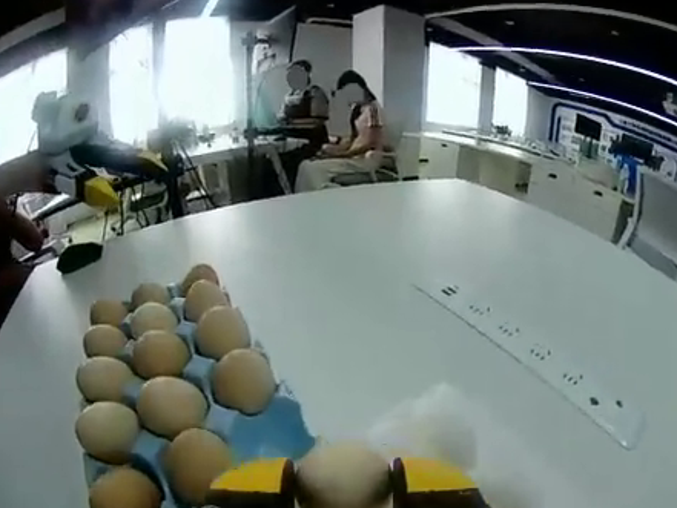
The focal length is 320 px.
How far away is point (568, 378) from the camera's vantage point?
222 mm

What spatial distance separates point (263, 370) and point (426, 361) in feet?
0.460

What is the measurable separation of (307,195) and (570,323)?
0.583 m

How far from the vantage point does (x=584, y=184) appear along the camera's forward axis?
1.799 metres

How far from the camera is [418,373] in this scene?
0.240 meters

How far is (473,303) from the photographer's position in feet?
1.095

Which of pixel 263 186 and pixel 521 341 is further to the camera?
pixel 263 186

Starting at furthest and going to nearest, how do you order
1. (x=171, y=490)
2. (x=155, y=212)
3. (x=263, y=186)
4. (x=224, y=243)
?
(x=263, y=186), (x=155, y=212), (x=224, y=243), (x=171, y=490)

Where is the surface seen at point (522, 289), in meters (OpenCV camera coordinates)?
(0.235, 0.037, 0.363)

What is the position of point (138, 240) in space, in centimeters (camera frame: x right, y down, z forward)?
(-37.0, -4.0, 52.2)

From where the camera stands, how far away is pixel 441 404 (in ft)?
0.564

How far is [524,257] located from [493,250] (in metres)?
0.054

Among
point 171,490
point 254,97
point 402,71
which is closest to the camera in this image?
point 171,490

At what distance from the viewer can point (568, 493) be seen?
0.125 m

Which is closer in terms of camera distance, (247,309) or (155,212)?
(247,309)

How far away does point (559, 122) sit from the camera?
5.510 meters

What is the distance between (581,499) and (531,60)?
23.757 feet

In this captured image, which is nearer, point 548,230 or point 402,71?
point 548,230

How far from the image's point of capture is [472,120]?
562.4 centimetres

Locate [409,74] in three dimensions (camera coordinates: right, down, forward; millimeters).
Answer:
(938, -2524, 3905)

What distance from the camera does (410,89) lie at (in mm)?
4026

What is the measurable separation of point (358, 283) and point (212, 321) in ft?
0.627

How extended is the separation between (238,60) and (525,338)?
15.648 feet
